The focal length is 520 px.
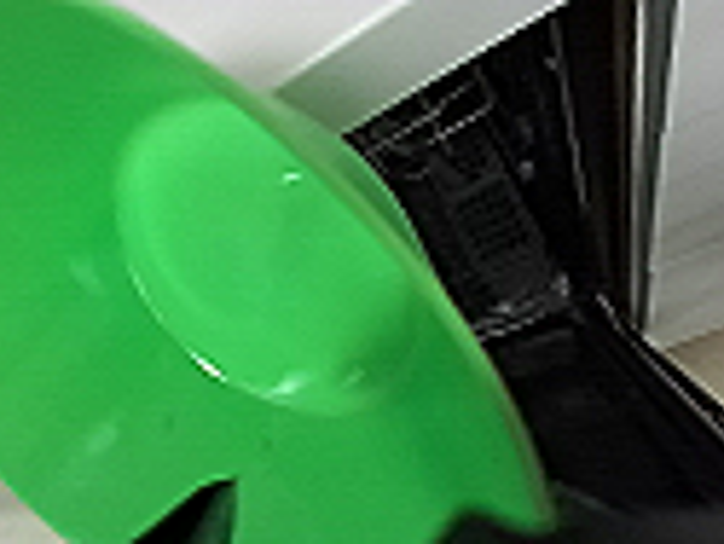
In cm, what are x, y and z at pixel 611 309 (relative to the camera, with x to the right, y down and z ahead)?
(29.4, 4.5, 64.6)

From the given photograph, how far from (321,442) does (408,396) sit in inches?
1.57

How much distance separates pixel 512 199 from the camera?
63.5 cm

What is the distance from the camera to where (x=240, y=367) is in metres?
0.206

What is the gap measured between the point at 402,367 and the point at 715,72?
0.722ft

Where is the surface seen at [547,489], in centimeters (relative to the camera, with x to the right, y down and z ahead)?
(3.5, 4.2, 10.3)

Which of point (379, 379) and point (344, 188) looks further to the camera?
point (379, 379)

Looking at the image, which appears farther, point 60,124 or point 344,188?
point 60,124

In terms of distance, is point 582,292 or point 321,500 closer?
point 321,500

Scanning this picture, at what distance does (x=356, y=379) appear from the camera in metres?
0.191

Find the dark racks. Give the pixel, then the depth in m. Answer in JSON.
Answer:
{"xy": [495, 217], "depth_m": 0.642}

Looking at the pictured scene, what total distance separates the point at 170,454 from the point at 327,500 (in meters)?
0.060

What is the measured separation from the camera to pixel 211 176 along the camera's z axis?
0.180 m

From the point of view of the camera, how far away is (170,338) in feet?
0.667

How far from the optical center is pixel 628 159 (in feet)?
1.105

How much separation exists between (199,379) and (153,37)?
0.140 m

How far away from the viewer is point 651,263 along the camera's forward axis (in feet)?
1.614

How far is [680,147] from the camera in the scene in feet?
1.060
